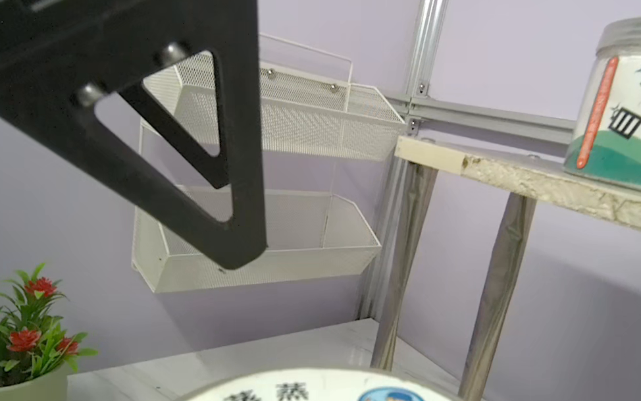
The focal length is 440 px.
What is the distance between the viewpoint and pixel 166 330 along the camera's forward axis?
2.177 ft

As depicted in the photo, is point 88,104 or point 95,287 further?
point 95,287

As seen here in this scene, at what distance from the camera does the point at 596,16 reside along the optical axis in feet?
1.99

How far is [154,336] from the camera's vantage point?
2.144 feet

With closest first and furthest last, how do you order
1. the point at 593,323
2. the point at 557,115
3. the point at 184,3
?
the point at 184,3, the point at 593,323, the point at 557,115

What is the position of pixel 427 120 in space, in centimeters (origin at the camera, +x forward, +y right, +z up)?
(80.9, 19.0, 13.0)

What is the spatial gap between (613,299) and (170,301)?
613 mm

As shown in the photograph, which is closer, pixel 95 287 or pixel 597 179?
pixel 597 179

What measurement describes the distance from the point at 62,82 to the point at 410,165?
0.919ft

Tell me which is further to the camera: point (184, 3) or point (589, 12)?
point (589, 12)

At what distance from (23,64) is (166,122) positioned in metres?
0.12

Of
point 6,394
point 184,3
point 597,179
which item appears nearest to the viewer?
point 184,3

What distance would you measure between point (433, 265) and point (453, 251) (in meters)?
0.05

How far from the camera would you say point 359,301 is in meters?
0.90

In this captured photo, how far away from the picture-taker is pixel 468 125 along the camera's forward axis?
0.74 meters

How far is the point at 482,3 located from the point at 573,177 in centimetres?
57.1

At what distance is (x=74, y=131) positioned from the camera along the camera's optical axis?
106mm

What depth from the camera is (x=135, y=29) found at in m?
0.10

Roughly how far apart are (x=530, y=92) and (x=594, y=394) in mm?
403

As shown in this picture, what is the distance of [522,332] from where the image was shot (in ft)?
2.19

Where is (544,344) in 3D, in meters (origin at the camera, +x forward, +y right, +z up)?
(0.639, 0.326, -0.197)

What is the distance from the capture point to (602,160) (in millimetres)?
267

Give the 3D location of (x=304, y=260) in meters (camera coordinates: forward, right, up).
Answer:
(0.593, -0.022, -0.077)
